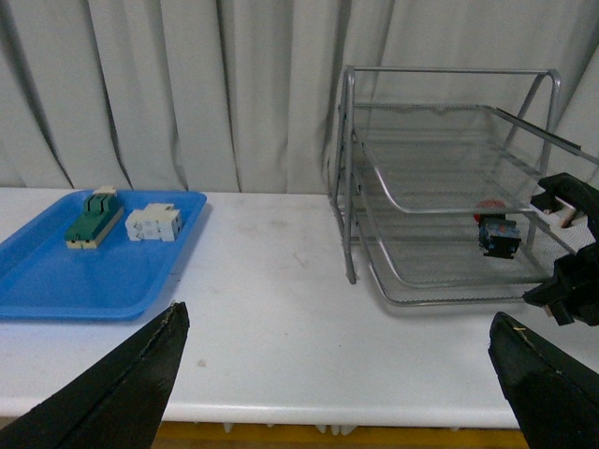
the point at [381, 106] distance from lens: 63.8 cm.
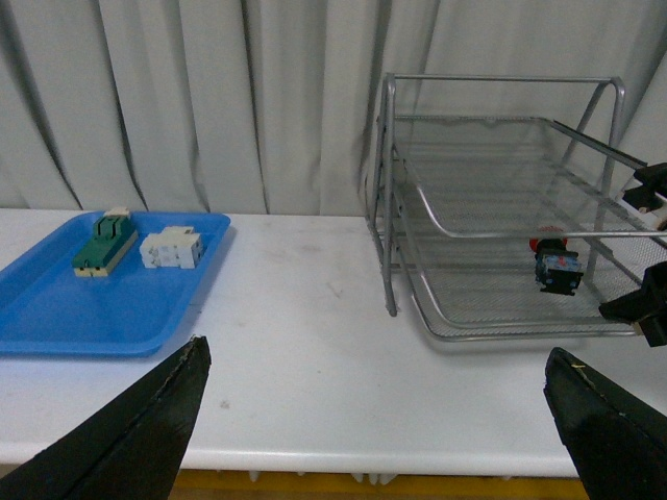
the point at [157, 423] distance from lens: 7.7 cm.
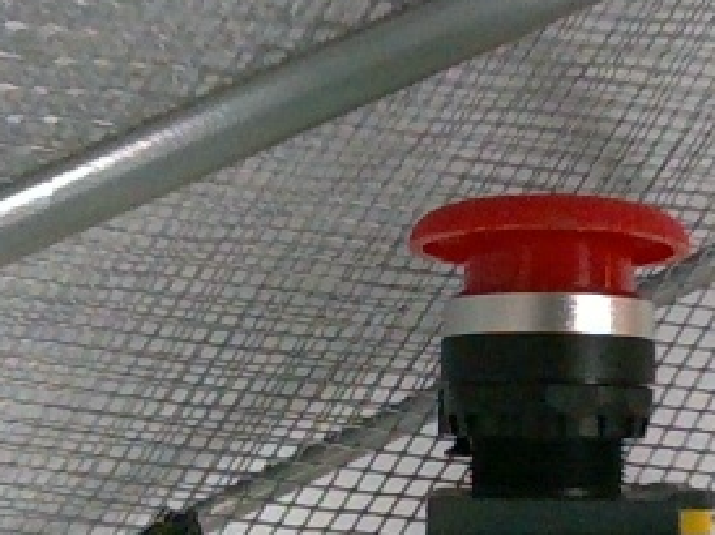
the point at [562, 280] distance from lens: 12.7 cm.
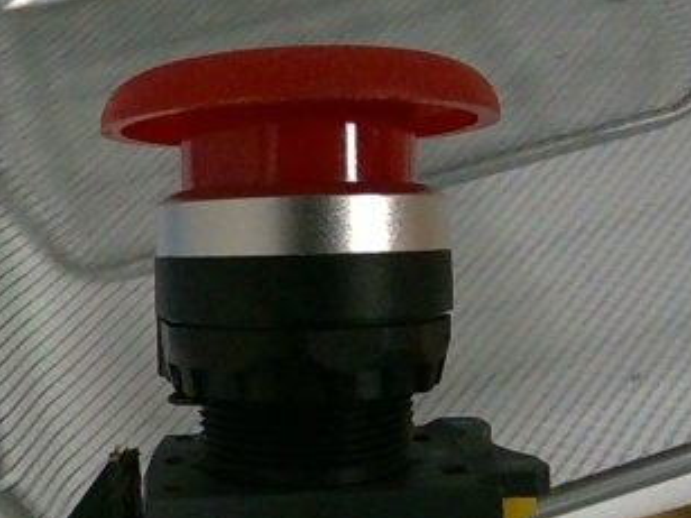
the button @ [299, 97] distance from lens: 7.6 cm.
